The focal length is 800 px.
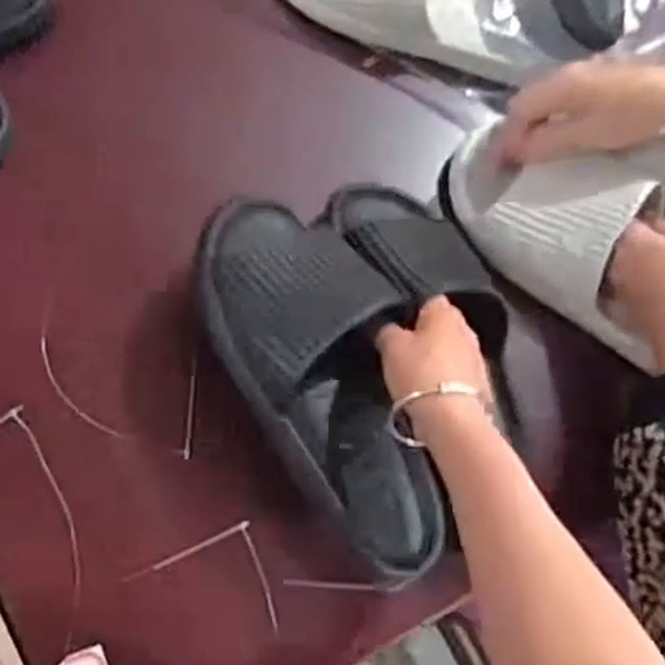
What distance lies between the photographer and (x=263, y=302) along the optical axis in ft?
1.730

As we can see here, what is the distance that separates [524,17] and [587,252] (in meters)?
0.208

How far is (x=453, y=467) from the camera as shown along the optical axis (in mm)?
451

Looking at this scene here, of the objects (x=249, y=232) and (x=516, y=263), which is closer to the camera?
(x=249, y=232)

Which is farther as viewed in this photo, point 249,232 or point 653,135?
point 653,135

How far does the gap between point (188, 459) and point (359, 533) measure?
13.5cm

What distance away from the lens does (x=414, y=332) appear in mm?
522

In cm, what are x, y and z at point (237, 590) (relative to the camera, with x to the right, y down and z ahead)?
(-6.8, 17.9, 54.5)

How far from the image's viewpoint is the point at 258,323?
20.43 inches

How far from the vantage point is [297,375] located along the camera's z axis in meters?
0.508

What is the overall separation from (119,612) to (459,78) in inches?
20.14

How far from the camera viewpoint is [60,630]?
0.511m

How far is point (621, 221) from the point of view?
619 mm

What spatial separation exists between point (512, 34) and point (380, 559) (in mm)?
437

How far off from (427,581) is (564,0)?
463 mm

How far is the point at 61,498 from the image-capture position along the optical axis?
0.532 m

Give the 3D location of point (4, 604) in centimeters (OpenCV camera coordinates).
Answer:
(-22.4, 18.7, 50.8)

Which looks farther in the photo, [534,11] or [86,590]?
[534,11]

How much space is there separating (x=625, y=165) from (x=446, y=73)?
0.526 ft

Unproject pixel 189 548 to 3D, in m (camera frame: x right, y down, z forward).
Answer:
(-0.102, 0.153, 0.547)

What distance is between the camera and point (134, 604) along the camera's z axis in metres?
0.526
